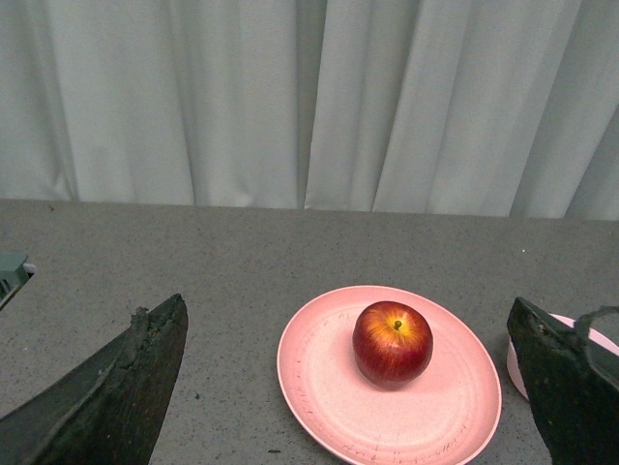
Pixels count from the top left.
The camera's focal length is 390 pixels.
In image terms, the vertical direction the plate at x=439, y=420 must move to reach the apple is up.
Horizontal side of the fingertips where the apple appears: right
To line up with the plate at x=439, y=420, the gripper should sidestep right.
